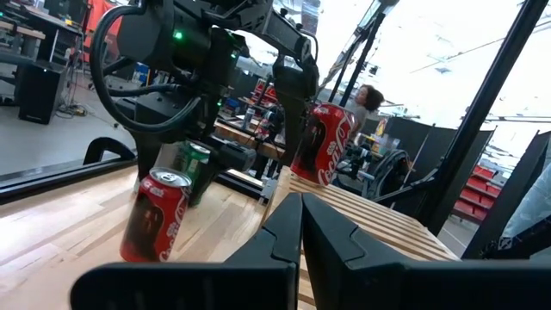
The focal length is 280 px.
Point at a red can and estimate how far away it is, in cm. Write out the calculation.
Position in the image: (159, 207)
Edges: (133, 209), (179, 224)
Apparent size = √((179 − 133)² + (224 − 209)²) = 48 px
Physical size ≈ 6.2 cm
Depth = focal length × physical size / apparent size = 280 × 6.2 / 48 = 36.2 cm
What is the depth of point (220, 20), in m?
0.304
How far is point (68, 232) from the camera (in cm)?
38.1
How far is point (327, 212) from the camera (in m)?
0.086
